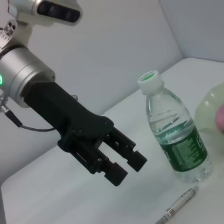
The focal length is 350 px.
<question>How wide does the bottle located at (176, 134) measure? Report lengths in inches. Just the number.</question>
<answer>2.3</answer>
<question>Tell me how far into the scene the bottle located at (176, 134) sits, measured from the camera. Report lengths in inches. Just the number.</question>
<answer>19.7</answer>
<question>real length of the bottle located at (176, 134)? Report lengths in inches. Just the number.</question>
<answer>7.2</answer>
